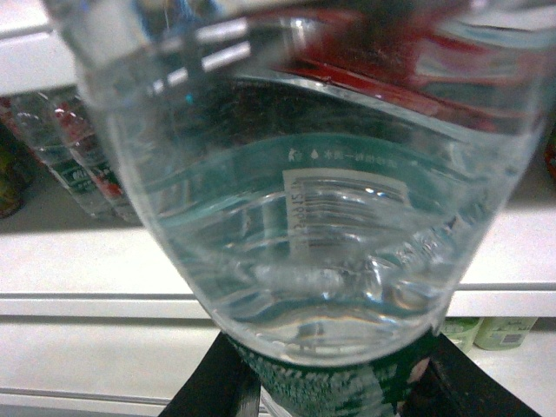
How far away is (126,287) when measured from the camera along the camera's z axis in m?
0.418

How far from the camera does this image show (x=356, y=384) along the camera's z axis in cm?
6.6

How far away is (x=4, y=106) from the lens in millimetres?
456

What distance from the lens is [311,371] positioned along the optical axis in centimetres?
6.6

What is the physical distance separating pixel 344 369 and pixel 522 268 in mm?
347

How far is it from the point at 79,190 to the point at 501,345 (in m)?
0.651

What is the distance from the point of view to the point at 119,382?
0.586m

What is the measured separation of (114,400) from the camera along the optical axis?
60.6 centimetres

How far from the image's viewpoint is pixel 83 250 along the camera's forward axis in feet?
1.581

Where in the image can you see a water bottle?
[304,200]

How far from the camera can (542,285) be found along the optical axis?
0.320m

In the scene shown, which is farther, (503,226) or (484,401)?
(503,226)

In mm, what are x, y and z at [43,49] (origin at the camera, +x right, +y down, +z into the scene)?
(-132, -91, 189)

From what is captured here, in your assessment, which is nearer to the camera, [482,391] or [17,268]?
[482,391]

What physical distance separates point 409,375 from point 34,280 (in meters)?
0.532

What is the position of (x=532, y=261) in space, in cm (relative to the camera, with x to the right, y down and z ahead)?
(24.1, 4.5, 33.7)

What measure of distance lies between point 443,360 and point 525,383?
1.916ft

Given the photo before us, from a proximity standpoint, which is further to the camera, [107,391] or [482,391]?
[107,391]
